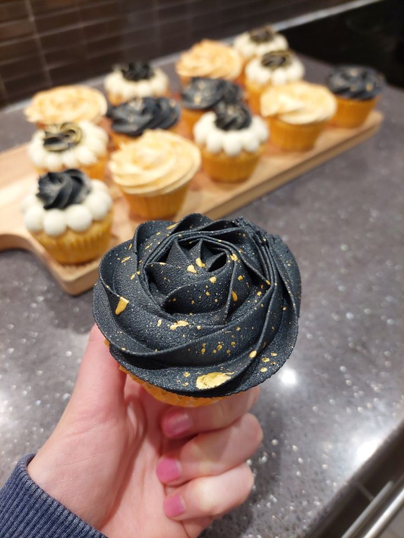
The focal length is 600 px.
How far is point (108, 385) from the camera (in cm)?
36.5
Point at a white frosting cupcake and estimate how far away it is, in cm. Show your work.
Location: (67, 213)
Edges: (24, 221), (112, 202)
Span in pixels = √((112 - 24)² + (221 - 202)²) = 90 px
Real span ≈ 6.8 cm
Distance = focal length × real span / span in pixels = 600 × 6.8 / 90 = 45.3 cm
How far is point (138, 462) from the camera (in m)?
0.391
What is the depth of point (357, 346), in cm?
46.5
